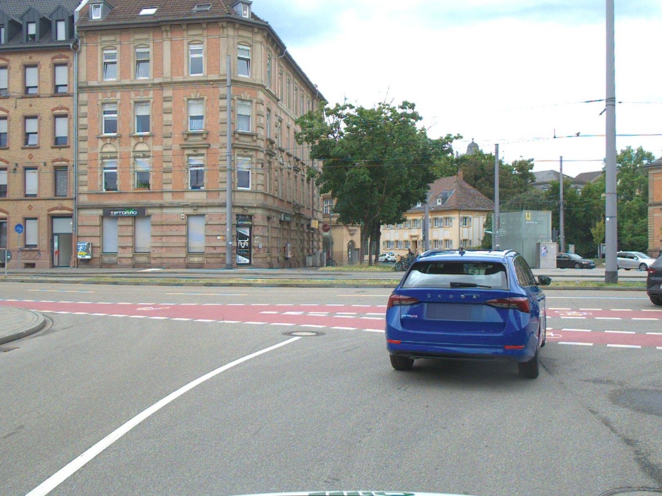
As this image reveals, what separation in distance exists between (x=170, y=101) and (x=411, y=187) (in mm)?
21037

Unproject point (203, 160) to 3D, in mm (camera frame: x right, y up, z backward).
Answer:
(-8242, 5364, -43124)

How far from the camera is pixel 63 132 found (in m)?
45.0

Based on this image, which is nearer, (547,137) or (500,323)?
(500,323)

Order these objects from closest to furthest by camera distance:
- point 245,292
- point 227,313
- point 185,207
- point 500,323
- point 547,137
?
point 500,323 → point 227,313 → point 245,292 → point 547,137 → point 185,207

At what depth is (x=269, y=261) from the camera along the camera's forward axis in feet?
153

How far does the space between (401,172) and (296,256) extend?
56.2 ft

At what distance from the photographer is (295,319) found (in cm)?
1409

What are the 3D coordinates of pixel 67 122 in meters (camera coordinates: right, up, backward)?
(-17.70, 8.05, -44.73)

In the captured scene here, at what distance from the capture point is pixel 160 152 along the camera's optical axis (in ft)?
143

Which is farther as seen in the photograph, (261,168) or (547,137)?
(261,168)

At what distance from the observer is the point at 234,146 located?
42.8 metres

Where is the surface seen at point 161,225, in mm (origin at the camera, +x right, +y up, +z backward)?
(-11124, 1432, -43692)

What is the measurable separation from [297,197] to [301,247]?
4718 millimetres

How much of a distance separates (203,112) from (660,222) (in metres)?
58.7

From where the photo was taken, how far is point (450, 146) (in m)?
43.8

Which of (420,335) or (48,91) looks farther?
(48,91)

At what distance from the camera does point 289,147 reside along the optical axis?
5351cm

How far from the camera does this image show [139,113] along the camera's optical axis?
4412 centimetres

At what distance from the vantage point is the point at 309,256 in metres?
58.7

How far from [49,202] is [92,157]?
14.0 feet

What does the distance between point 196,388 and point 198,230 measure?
3690cm

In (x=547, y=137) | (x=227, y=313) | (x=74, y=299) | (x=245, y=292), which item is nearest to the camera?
(x=227, y=313)
